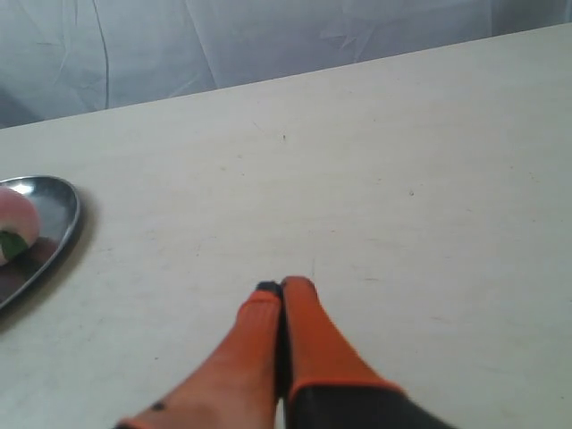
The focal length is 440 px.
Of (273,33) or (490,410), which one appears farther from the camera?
(273,33)

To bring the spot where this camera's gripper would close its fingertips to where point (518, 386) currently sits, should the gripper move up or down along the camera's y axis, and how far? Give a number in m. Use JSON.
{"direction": "down", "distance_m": 0.075}

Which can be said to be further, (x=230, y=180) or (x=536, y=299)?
(x=230, y=180)

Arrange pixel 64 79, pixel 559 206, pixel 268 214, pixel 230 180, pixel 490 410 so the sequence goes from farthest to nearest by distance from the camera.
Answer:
1. pixel 64 79
2. pixel 230 180
3. pixel 268 214
4. pixel 559 206
5. pixel 490 410

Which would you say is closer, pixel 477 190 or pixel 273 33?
pixel 477 190

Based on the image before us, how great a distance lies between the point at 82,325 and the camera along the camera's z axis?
35.7 centimetres

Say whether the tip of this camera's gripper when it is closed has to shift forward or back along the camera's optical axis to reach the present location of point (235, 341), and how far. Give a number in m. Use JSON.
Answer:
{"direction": "back", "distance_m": 0.036}

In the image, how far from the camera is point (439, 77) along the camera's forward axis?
0.549 meters

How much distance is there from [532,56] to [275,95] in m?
0.323

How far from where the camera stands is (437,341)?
0.921ft

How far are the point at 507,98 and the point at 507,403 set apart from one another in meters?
0.343

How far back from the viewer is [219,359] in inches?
3.07

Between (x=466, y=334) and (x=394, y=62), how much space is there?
0.433m

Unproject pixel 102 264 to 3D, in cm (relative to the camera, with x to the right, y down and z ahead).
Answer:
(-16.9, 6.3, 41.1)

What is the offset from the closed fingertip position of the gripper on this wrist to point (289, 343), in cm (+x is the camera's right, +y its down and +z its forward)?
(0.1, -0.1, -2.6)

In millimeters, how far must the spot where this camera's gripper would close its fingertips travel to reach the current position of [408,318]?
203

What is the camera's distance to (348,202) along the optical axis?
404 millimetres

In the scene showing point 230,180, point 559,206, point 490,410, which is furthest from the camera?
point 230,180

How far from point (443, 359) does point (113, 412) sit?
21.4 cm

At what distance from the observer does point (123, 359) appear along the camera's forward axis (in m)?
0.323

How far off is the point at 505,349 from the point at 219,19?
658 millimetres

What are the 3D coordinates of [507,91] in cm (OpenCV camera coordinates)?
(24.5, -11.6, 49.1)

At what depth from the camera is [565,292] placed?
28.9cm

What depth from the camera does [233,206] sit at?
0.436 m

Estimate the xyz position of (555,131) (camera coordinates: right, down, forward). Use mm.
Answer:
(255, -61, 419)

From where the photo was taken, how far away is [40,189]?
1.728 ft

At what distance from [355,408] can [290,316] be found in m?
0.033
